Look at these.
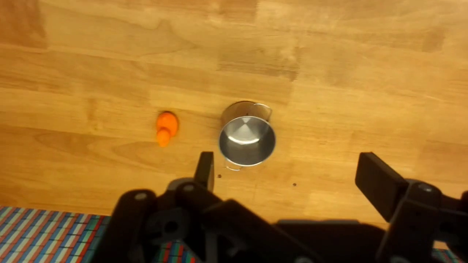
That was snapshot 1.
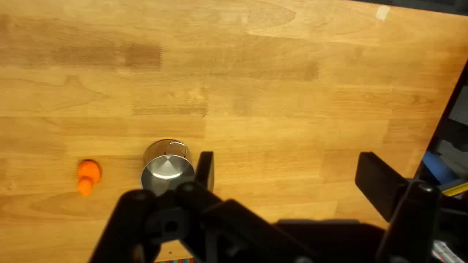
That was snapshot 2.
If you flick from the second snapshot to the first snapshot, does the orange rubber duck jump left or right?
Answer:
Right.
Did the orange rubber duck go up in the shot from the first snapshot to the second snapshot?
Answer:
No.
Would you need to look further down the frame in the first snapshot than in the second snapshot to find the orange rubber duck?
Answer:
No.
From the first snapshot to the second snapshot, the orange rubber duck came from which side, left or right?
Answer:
Right.
